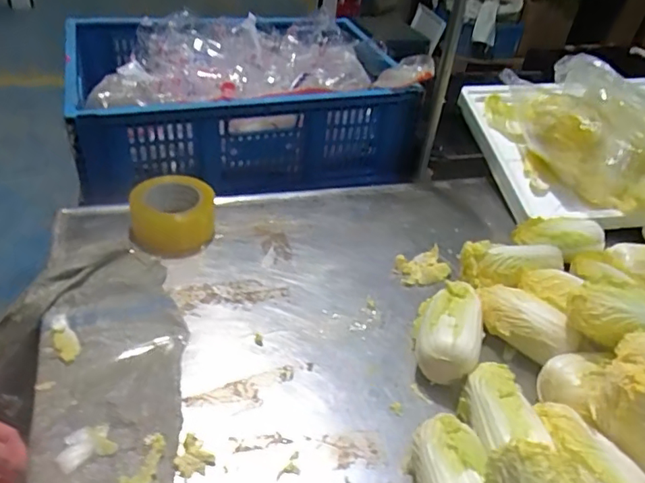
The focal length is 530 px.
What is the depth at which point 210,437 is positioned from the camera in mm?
543

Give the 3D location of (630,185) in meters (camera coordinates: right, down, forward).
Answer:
(0.478, -0.087, 0.818)

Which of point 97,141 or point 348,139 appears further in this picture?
point 348,139

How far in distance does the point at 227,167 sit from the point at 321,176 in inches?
6.97

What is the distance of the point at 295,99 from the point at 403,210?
0.256 meters

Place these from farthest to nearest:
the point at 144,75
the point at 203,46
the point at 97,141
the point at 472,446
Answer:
the point at 203,46 > the point at 144,75 > the point at 97,141 > the point at 472,446

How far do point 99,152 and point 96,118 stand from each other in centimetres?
6.0

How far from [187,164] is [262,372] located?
42.8cm

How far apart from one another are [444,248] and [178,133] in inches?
18.29

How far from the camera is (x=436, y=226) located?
87.6 cm

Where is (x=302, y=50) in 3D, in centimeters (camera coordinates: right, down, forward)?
(-3.7, -36.0, 99.2)

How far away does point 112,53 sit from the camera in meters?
1.058

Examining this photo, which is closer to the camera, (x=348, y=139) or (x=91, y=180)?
(x=91, y=180)

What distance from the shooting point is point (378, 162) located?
1.005m

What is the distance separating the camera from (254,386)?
23.55 inches

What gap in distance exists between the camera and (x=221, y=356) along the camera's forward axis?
629mm

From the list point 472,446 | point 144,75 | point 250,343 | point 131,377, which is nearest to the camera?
point 472,446

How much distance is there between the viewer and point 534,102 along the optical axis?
986 millimetres

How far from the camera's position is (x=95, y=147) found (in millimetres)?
786

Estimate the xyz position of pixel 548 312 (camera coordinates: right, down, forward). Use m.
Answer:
(0.278, 0.088, 0.650)

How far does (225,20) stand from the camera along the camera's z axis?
982mm

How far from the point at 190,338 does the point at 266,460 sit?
183mm
